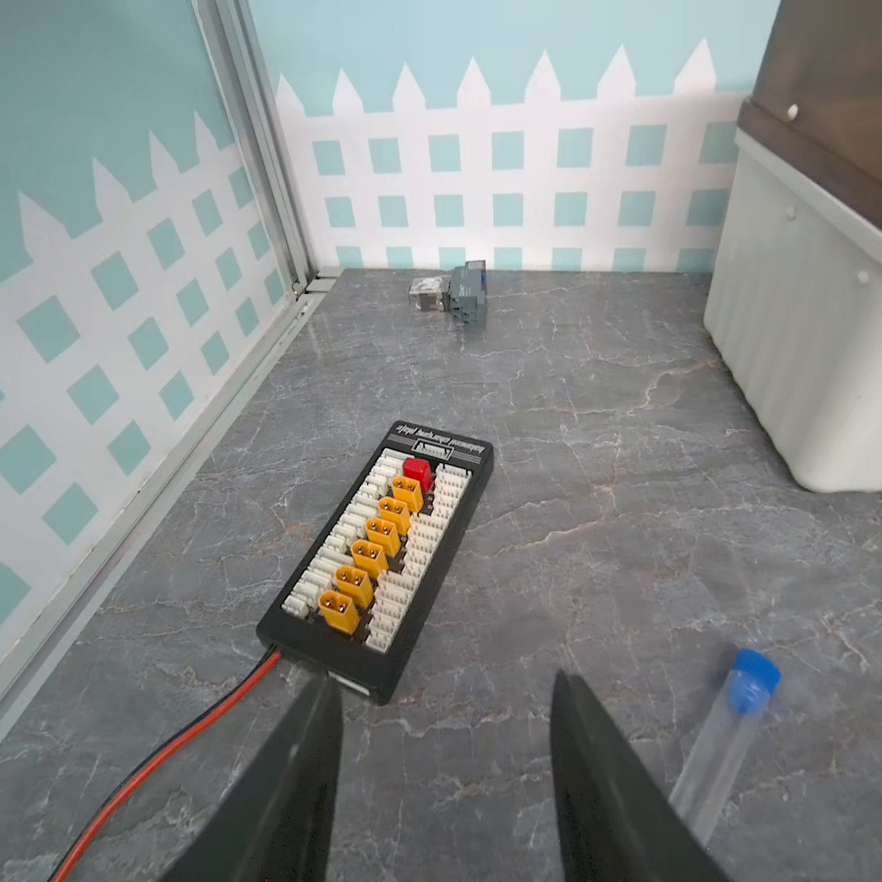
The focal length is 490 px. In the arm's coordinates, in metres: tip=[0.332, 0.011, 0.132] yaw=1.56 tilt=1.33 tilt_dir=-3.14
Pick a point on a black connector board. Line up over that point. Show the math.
Black connector board: pixel (342, 632)
Going straight down, the gripper lands at: (469, 861)
Offset right in the image ≈ -0.054 m
Offset up in the image ≈ 0.075 m
Image right, in the arm's axes = (cos(yaw), sin(yaw)) = (cos(1.56), sin(1.56)) = (0.011, 1.000)
Image up, in the arm's axes = (-sin(yaw), cos(yaw)) = (-1.000, 0.011)
Move = offset right × image right + offset up × image up = -0.054 × (0.011, 1.000) + 0.075 × (-1.000, 0.011) = (-0.076, -0.053) m
Goal = tip + move = (0.332, 0.011) + (-0.076, -0.053) = (0.256, -0.042) m
Distance to move = √((-0.076)² + (-0.053)²) = 0.093 m
Lined up already (within 0.02 m)? 0.093 ≥ 0.02, so no
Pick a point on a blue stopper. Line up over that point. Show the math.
Blue stopper: pixel (753, 687)
Going straight down, the gripper lands at: (469, 861)
Offset right in the image ≈ 0.116 m
Offset up in the image ≈ 0.046 m
Image right, in the arm's axes = (cos(yaw), sin(yaw)) = (cos(1.56), sin(1.56)) = (0.011, 1.000)
Image up, in the arm's axes = (-sin(yaw), cos(yaw)) = (-1.000, 0.011)
Move = offset right × image right + offset up × image up = 0.116 × (0.011, 1.000) + 0.046 × (-1.000, 0.011) = (-0.045, 0.117) m
Goal = tip + move = (0.332, 0.011) + (-0.045, 0.117) = (0.287, 0.128) m
Distance to move = √((-0.045)² + 0.117²) = 0.125 m
Lined up already (within 0.02 m)? 0.125 ≥ 0.02, so no
